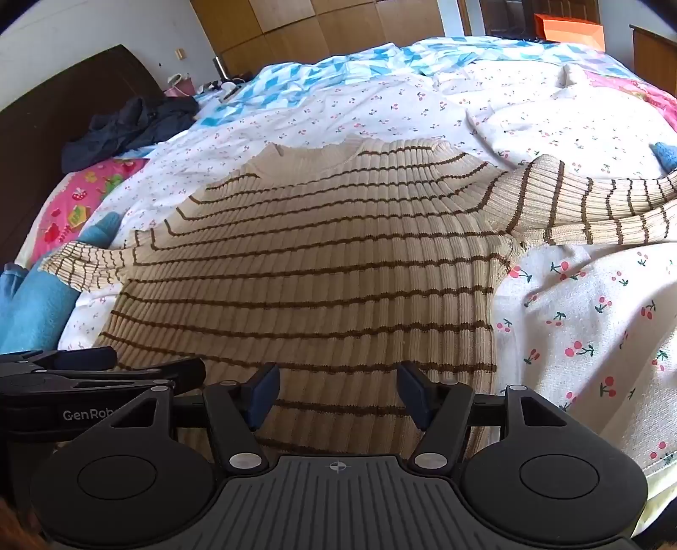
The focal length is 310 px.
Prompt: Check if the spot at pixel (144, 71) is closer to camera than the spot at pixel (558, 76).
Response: no

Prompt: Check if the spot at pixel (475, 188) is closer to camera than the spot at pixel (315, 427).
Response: no

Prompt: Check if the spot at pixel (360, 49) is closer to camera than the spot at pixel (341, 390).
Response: no

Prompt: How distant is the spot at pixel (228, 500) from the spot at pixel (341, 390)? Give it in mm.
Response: 136 millimetres

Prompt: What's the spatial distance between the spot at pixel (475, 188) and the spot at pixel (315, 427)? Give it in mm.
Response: 219 millimetres

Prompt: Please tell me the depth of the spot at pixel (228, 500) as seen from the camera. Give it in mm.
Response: 44 millimetres

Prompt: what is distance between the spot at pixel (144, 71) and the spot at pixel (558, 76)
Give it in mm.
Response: 1722 millimetres

